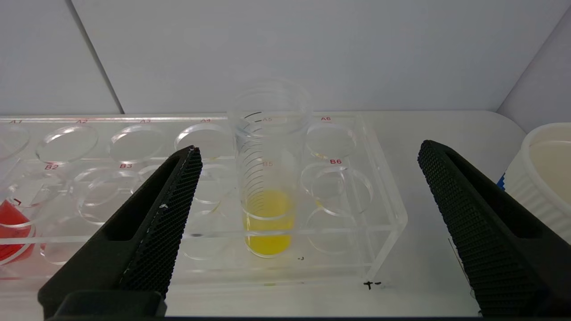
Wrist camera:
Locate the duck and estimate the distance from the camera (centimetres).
I'd need a view that shows the duck, and this one doesn't.
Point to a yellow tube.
column 267, row 187
